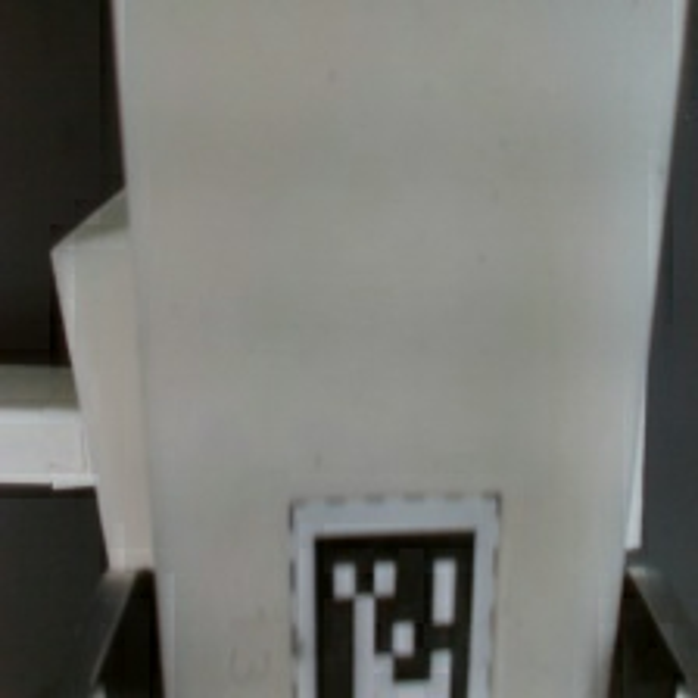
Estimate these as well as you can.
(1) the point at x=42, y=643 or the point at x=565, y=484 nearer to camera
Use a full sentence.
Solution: Of the point at x=42, y=643 and the point at x=565, y=484, the camera is closer to the point at x=565, y=484.
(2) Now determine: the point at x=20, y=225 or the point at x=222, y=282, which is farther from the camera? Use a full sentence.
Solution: Between the point at x=20, y=225 and the point at x=222, y=282, the object deeper in the scene is the point at x=20, y=225.
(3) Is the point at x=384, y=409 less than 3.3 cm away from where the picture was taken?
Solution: no
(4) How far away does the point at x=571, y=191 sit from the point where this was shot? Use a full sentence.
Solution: Looking through the camera, the point at x=571, y=191 is about 6.0 cm away.
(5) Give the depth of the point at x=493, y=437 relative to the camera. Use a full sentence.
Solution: The point at x=493, y=437 is at a depth of 6.6 cm.
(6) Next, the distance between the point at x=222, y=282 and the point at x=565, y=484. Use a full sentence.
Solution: In the real scene, the point at x=222, y=282 and the point at x=565, y=484 are separated by 4.8 cm, point to point.
